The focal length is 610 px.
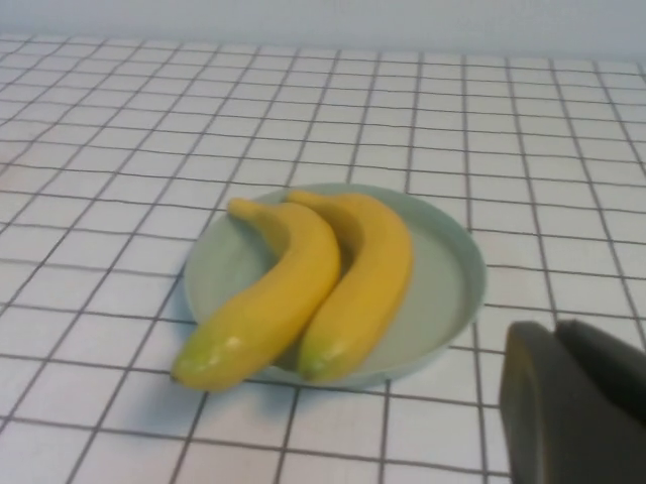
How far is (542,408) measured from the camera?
0.285ft

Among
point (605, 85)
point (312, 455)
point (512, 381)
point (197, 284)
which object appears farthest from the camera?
point (605, 85)

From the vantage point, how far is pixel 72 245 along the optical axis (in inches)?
17.39

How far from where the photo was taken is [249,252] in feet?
1.400

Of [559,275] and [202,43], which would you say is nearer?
[559,275]

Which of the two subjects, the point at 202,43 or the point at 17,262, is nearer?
the point at 17,262

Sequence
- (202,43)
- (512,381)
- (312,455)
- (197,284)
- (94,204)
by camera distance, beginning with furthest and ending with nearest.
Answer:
(202,43) → (94,204) → (197,284) → (312,455) → (512,381)

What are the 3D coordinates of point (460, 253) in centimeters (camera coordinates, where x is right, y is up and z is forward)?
(9.4, 0.1, 41.2)

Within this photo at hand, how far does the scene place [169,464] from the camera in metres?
0.300

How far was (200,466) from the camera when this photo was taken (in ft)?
0.980

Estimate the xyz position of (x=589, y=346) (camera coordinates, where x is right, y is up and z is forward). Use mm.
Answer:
(45, -15, 103)

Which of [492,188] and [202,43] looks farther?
[202,43]

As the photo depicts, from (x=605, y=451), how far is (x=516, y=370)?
0.041m

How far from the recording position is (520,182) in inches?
19.74

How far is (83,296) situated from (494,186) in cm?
32.1

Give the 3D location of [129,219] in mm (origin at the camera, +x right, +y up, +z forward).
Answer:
(-145, 27, 466)

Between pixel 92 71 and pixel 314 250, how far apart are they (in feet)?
1.549

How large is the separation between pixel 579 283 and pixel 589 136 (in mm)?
218

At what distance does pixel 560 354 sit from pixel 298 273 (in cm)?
24.3

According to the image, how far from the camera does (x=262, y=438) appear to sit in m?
0.310

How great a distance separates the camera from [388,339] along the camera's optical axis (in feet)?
1.176

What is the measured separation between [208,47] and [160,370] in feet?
1.701

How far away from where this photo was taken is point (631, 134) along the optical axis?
56.4 cm
